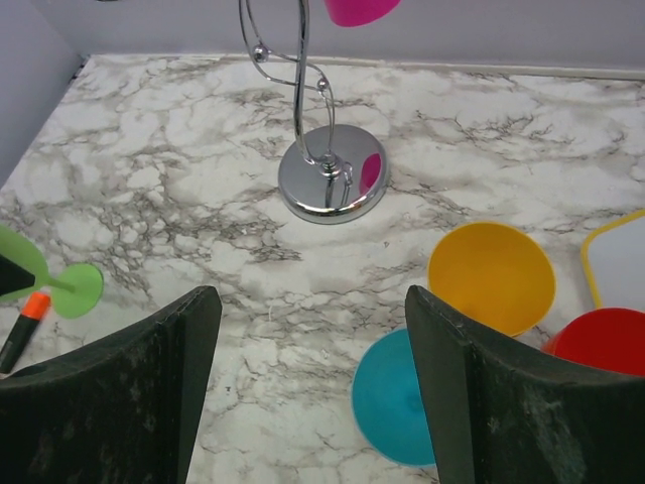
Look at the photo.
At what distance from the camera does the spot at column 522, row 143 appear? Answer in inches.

Its depth is about 19.5 inches.

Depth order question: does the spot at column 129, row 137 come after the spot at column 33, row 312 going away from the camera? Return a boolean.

True

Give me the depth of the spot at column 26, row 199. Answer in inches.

The spot at column 26, row 199 sits about 24.8 inches away.

